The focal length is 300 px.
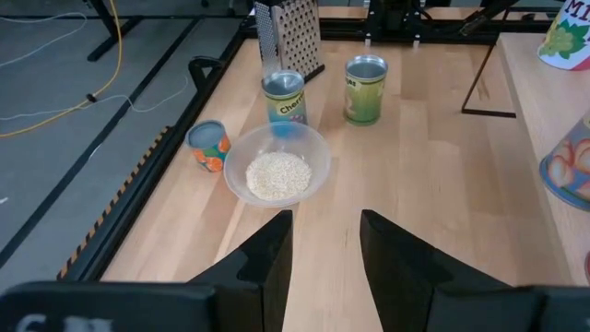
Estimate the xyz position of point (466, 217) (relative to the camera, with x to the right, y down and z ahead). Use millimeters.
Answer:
(231, 65, 405)

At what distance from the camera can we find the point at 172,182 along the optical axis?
49.2 cm

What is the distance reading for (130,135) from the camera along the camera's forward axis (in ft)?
6.207

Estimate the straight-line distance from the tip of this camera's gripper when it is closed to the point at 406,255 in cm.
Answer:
4.2

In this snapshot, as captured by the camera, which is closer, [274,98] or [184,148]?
[274,98]

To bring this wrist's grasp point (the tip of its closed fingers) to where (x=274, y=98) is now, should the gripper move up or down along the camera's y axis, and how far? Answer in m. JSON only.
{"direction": "up", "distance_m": 0.128}

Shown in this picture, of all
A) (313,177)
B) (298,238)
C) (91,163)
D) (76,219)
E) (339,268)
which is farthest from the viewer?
(91,163)

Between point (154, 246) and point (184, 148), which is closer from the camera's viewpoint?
point (154, 246)

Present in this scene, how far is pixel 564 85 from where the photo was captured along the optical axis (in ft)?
1.105

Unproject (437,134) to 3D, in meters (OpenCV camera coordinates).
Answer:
(0.236, -0.059, 0.502)

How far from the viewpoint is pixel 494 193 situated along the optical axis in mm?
424

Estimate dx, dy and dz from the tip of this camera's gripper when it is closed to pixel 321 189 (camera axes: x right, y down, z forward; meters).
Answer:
(0.026, 0.012, 0.348)

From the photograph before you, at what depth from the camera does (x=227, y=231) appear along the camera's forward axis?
426mm

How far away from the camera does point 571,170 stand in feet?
0.791

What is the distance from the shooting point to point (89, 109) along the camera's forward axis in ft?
6.891

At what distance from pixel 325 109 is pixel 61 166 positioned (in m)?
1.904

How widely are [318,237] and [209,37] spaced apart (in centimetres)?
262.7

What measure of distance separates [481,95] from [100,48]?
3043 millimetres

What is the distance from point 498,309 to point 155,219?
1.569 ft

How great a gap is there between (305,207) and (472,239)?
225 millimetres

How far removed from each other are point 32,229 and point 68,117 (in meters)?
0.902

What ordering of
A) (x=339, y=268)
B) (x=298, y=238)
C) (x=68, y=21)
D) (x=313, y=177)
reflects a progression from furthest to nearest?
(x=68, y=21) → (x=313, y=177) → (x=298, y=238) → (x=339, y=268)

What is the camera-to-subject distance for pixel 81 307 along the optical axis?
0.119 ft

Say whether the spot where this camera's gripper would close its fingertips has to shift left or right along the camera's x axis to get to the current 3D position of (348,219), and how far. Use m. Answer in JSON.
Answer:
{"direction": "right", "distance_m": 0.060}

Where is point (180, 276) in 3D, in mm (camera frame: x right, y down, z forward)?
(-155, 141, 392)

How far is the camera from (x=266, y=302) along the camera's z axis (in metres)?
0.062

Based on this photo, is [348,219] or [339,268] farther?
[348,219]
